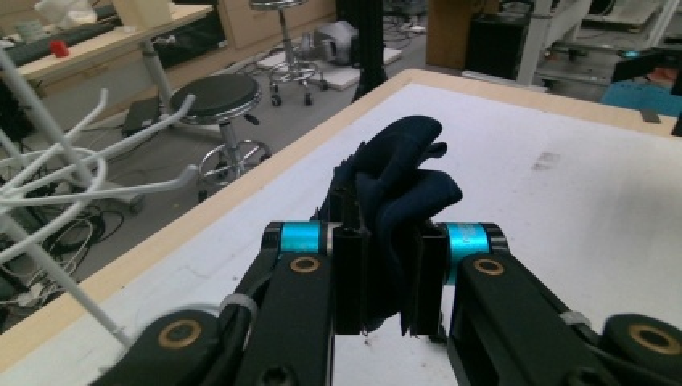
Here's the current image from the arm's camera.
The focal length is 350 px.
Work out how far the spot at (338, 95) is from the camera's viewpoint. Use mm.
~2169 millimetres

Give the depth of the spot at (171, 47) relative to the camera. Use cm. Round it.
~238 centimetres

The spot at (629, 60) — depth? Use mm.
~345 millimetres

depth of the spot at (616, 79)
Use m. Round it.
~0.36 metres

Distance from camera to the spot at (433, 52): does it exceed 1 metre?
yes

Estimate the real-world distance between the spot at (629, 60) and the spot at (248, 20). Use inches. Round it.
~112 inches

